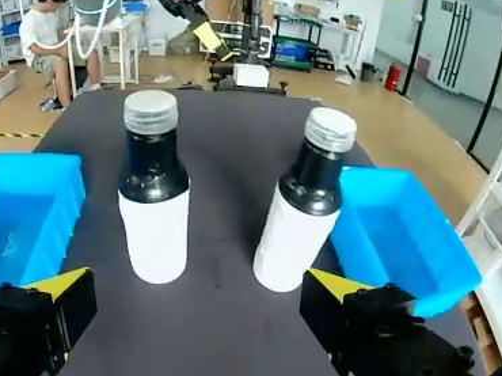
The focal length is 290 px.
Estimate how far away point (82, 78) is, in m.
2.46
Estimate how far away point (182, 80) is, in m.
2.96
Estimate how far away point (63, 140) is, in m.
0.51
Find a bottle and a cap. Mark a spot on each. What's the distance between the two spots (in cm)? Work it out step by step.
Bottle: at (305, 202), depth: about 22.9 cm
Cap: at (149, 110), depth: about 19.0 cm
Gap in the image plane: about 13.8 cm
Depth gap = 22.9 - 19.0 = 3.9 cm
Distance = sqrt(gap in the image plane^2 + depth gap^2) = sqrt(13.8^2 + 3.9^2) = 14.3 cm
